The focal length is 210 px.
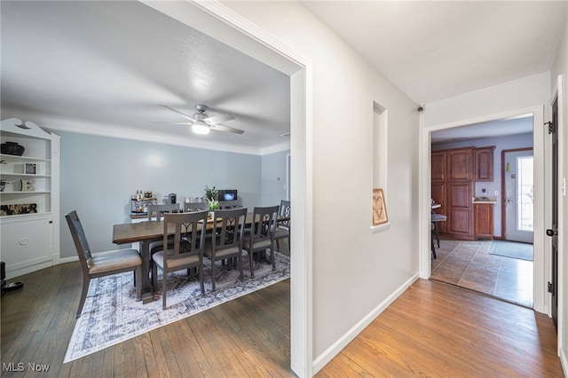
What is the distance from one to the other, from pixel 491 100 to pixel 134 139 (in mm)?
5934

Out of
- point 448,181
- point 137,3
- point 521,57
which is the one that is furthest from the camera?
point 448,181

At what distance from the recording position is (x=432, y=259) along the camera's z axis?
3854 mm

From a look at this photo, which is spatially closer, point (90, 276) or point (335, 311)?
point (335, 311)

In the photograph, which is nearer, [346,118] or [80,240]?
[346,118]

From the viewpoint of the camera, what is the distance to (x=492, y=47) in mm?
1864

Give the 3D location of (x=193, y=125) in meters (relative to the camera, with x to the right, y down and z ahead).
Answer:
(-1.33, -0.94, 3.14)

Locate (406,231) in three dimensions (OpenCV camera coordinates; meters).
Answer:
(1.57, 0.54, 2.74)

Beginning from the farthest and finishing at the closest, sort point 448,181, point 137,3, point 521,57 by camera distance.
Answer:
point 448,181, point 521,57, point 137,3

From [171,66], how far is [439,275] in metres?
4.39

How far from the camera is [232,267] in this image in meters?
3.47

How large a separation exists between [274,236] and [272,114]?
207 centimetres

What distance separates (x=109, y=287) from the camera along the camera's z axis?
2801mm

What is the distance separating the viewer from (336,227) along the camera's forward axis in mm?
1700

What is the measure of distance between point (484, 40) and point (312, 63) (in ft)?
5.04

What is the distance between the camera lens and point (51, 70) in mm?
2209

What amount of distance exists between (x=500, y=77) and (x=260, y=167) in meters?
5.37

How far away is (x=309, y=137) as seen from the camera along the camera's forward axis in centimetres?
144

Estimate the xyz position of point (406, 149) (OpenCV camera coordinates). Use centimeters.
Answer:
(158, -51, 273)

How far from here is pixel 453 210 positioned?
18.1 ft

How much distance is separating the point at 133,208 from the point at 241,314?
140 inches

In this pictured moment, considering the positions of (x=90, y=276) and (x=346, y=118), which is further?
(x=90, y=276)

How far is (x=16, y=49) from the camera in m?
1.86
